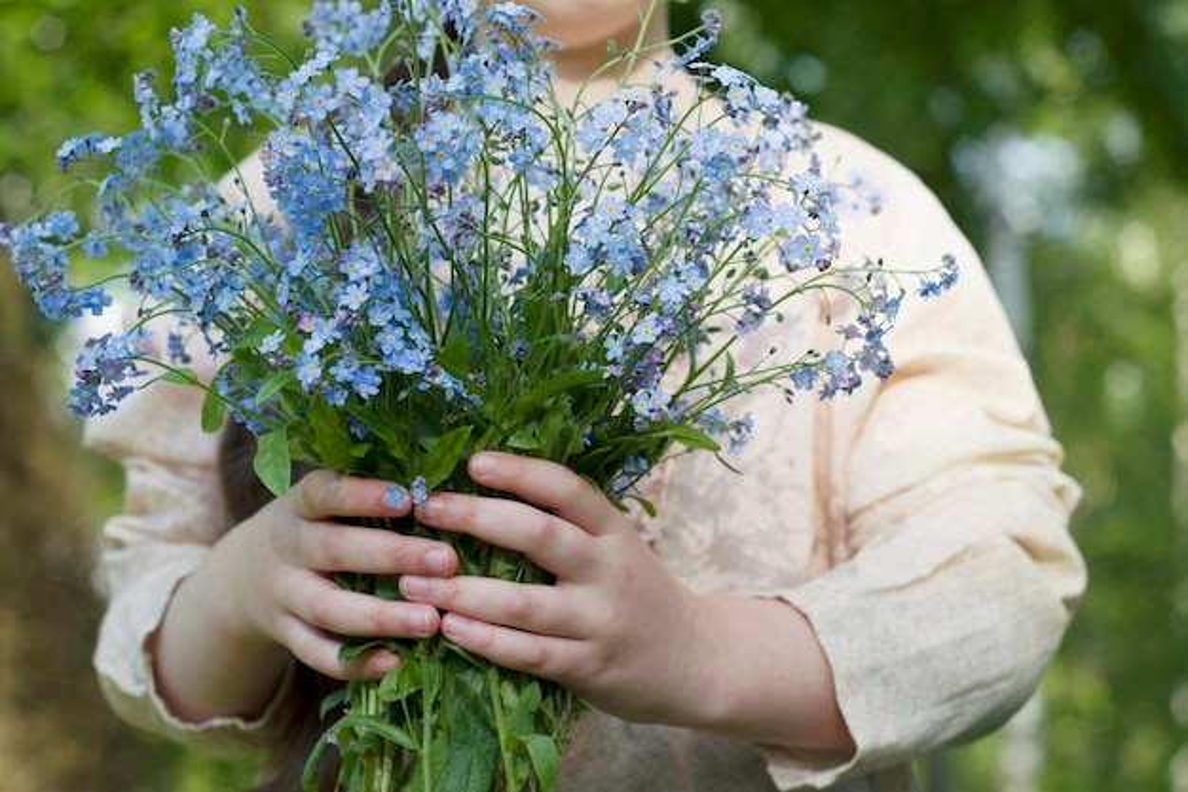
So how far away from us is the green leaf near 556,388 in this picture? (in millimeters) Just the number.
1123
